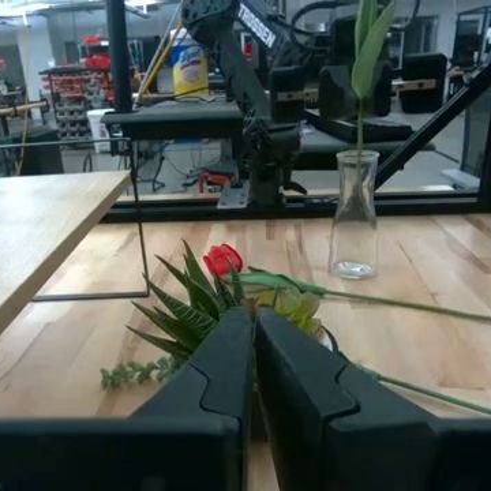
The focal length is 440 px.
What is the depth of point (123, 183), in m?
0.437
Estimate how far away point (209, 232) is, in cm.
73.3
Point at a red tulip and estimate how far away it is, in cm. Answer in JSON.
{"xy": [216, 263], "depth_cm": 55.4}
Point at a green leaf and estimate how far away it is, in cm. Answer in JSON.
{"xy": [370, 49], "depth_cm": 43.9}
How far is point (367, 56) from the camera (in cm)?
44.2
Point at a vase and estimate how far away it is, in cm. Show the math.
Location: (352, 263)
Endpoints: (353, 278), (354, 150)
Span in the image = √((354 − 353)² + (278 − 150)²) = 128 px
Physical span ≈ 15.6 cm
Depth = focal length × physical span ÷ span in the image = 440 × 15.6 ÷ 128 = 53.6 cm
